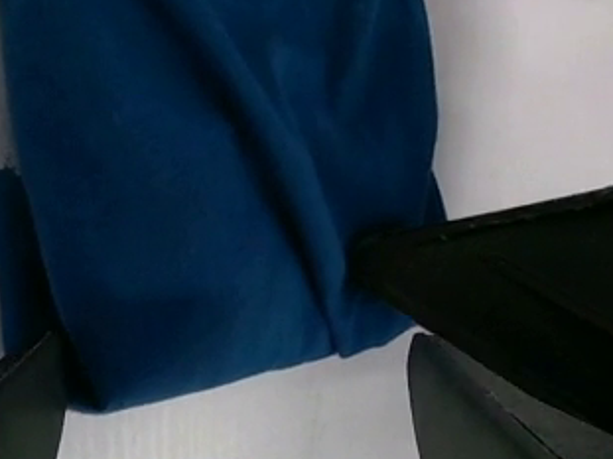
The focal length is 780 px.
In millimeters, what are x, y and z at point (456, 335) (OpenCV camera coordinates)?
(37, 27, 198)

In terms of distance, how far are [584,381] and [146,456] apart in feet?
0.362

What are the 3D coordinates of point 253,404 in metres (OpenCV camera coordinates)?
(-0.016, 0.052, 0.227)

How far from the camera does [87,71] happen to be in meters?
0.146

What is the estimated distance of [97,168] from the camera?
0.148 m

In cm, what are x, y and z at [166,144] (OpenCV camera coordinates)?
(-2.9, -1.7, 15.7)

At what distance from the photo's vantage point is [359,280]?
20.5cm

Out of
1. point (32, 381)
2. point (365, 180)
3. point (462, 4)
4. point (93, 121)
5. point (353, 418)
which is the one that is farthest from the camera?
point (462, 4)

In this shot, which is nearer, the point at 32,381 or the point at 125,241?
the point at 32,381

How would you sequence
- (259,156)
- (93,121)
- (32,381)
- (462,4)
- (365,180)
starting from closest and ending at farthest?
(32,381) → (93,121) → (259,156) → (365,180) → (462,4)

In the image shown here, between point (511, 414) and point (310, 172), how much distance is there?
92 millimetres

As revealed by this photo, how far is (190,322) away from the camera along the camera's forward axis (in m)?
0.163

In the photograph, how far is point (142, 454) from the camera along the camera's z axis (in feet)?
0.641

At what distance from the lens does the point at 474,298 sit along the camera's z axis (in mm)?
197

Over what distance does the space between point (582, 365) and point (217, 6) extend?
120 mm

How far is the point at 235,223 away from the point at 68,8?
0.057 metres

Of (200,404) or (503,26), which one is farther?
(503,26)

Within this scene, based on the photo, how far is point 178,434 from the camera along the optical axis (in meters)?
0.204

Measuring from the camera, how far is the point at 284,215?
0.183 meters

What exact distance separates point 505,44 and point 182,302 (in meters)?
0.226

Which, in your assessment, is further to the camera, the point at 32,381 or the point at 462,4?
the point at 462,4

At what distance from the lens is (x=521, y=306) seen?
0.634 ft

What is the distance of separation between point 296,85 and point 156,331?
7.3 centimetres
